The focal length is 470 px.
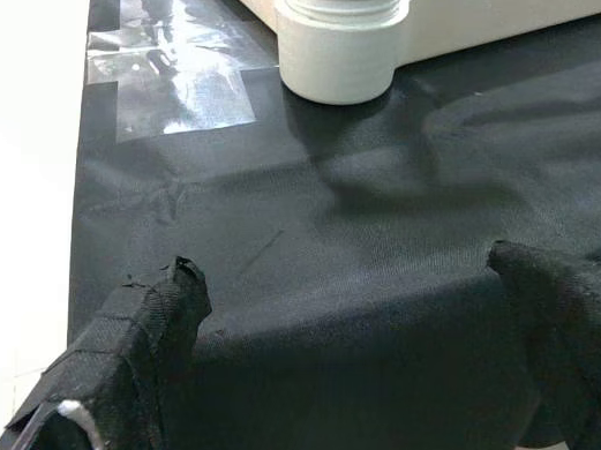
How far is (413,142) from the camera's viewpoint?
194mm

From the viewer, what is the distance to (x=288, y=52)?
0.204 m

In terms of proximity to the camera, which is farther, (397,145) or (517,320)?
(397,145)

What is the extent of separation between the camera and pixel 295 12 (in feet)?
0.624

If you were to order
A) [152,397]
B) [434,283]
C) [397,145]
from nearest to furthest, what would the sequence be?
1. [152,397]
2. [434,283]
3. [397,145]

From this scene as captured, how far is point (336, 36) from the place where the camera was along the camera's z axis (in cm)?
18.7

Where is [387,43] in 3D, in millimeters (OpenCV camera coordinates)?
(37, -77, 196)

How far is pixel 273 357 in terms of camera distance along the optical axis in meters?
0.131

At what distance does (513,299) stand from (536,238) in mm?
71

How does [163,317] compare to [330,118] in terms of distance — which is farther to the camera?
[330,118]

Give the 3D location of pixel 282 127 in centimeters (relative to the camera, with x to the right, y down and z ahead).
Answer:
(-0.8, -4.2, 20.0)

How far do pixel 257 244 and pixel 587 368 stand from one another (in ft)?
0.343

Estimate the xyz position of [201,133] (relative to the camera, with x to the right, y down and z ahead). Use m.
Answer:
(-0.041, -0.039, 0.197)

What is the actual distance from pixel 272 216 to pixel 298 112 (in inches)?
2.58

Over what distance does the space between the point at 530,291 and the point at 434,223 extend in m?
0.076

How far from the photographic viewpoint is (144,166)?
18.2cm

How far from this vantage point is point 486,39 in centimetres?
24.0

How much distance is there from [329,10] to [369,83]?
0.038 meters

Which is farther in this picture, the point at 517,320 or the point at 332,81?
the point at 332,81

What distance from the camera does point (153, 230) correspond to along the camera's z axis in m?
0.158

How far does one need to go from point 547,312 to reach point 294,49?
0.513ft

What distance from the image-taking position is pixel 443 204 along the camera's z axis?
0.551 ft

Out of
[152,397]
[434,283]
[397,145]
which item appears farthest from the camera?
[397,145]
